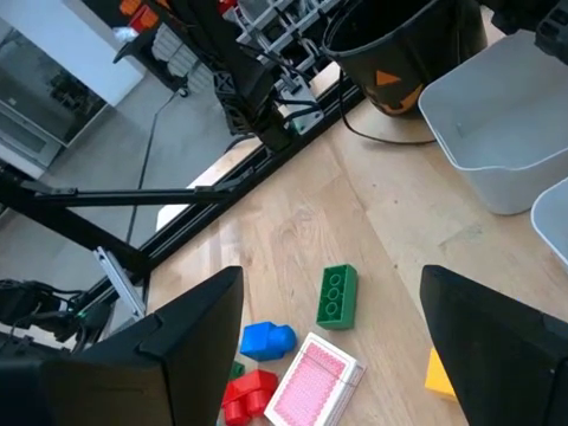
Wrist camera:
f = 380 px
Someone behind the camera has a finger on the blue block at pixel x=270, y=339. Should I tell them to slide it left or right to reach the yellow block at pixel x=438, y=385? Answer: right
From the viewpoint of someone facing the lens, which side is the yellow block at pixel x=438, y=385 on when compared to the red block at pixel x=249, y=392, right or left? Answer: left
Suppose you skip the yellow block at pixel x=438, y=385 except when it is farther from the camera than the blue block at pixel x=270, y=339. Do you skip the yellow block at pixel x=438, y=385? Answer: yes
Suppose a sound pulse were emitted from the camera. Which would it hit later, the yellow block at pixel x=438, y=385 or the blue block at pixel x=270, y=339? Answer: the blue block
